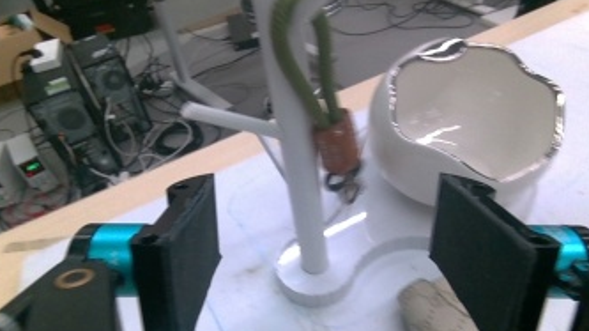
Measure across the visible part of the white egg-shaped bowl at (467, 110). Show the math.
Physical span ≈ 13.5 cm
Opposite edges: (370, 122), (563, 122)
Span in pixels = 563 - 370 = 193 px
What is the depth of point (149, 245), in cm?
7.2
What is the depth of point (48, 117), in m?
1.215
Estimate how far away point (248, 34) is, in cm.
208.6
